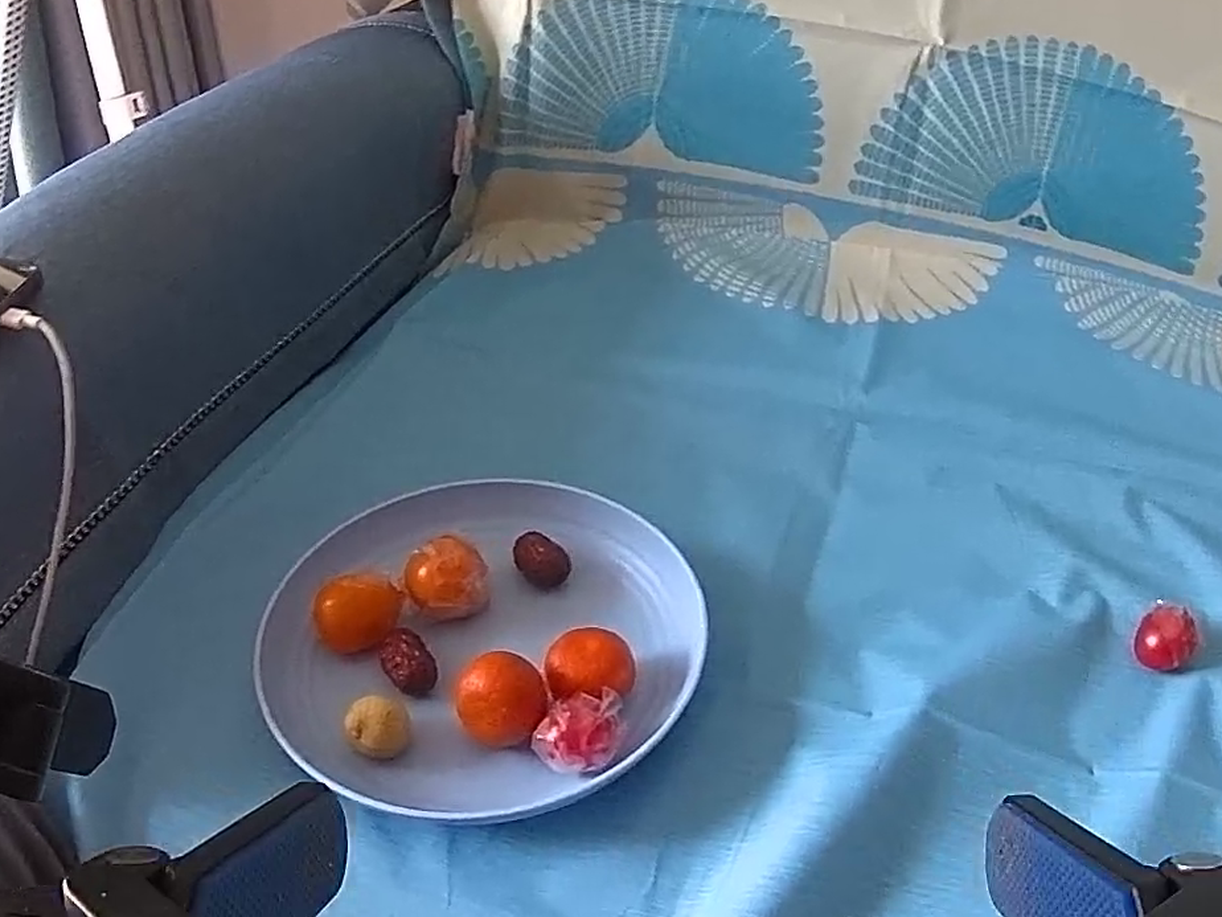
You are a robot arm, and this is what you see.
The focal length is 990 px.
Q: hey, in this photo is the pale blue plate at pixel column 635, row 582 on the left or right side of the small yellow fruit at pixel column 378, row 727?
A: Right
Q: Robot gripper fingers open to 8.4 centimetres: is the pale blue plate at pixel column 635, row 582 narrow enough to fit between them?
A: No
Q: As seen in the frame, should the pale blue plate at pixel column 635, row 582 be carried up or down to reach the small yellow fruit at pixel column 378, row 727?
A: Down
